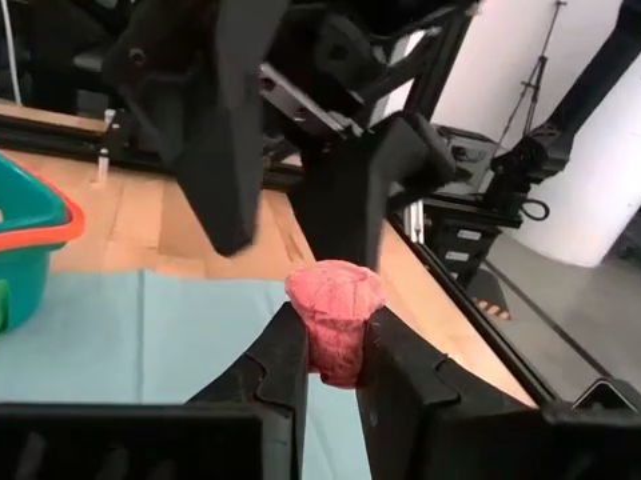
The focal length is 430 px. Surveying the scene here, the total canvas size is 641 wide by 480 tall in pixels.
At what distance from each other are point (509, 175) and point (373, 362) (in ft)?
2.473

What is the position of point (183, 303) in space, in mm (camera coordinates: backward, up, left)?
(-354, -53, 115)

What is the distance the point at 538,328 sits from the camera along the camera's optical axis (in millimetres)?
2178

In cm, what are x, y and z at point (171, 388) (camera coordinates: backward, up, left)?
(-27.6, -9.8, 9.8)

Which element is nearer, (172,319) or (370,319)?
(370,319)

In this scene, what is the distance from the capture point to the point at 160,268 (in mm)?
391

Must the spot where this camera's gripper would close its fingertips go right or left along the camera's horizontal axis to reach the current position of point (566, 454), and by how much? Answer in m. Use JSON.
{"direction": "right", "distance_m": 0.018}

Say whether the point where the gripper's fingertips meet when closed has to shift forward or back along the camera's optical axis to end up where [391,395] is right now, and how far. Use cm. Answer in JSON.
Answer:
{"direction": "back", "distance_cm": 3.8}

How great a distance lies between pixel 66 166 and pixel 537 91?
355.1cm

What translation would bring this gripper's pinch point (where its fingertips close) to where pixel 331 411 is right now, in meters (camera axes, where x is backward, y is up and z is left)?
(-0.193, -0.100, -0.006)

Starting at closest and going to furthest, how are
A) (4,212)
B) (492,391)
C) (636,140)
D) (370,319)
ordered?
(492,391)
(370,319)
(4,212)
(636,140)

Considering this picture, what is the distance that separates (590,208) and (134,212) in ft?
10.248

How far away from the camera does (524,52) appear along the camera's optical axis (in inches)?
126.52

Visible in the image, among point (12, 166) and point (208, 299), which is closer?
point (12, 166)

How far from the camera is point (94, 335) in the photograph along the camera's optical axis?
0.967 ft

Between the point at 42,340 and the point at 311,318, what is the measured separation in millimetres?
268

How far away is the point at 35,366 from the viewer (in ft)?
0.842

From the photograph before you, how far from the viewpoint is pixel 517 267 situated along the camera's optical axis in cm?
279.7

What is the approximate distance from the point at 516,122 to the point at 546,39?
0.588 m

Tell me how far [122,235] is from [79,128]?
0.261 m

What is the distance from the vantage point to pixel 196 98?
133 mm

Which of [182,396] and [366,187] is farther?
[182,396]

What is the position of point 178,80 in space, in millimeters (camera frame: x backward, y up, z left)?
(-139, 53, 47)

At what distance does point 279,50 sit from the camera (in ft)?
0.551

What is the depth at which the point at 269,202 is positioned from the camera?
1.941 feet

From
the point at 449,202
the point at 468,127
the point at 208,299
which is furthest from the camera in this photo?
the point at 468,127

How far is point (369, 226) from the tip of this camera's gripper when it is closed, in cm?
5.7
